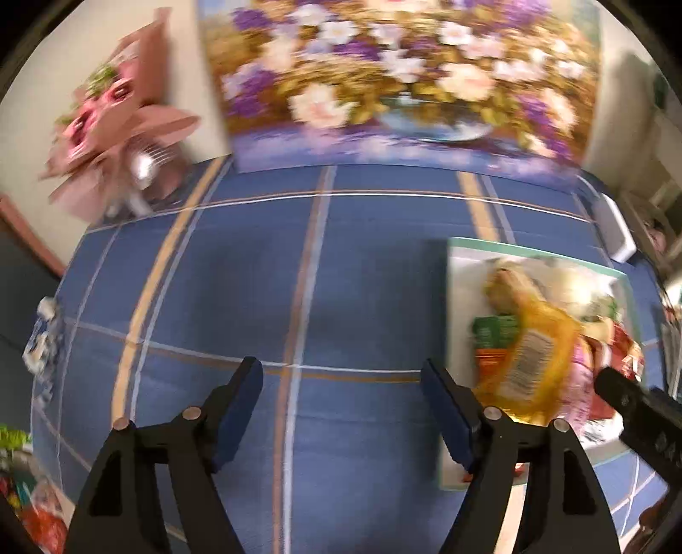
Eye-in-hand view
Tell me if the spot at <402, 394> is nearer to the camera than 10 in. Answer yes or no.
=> Yes
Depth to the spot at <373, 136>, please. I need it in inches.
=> Relative to the camera, the spot at <373, 136> sits at a depth of 12.6 in.
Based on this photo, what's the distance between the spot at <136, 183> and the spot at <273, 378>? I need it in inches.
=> The Euclidean distance from the spot at <136, 183> to the spot at <273, 378> measures 13.2 in.
